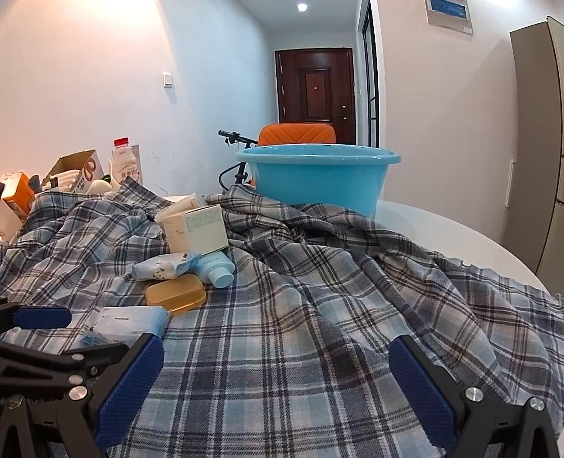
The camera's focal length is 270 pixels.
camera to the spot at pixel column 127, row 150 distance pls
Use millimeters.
The depth is 590mm.
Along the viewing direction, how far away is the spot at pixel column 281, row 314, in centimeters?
Estimated at 22.4cm.
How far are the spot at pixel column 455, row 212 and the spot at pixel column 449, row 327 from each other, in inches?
That's roughly 66.5in.
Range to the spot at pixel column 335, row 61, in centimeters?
About 355.5cm.
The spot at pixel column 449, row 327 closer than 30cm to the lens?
yes
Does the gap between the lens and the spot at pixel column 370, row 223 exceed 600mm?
no
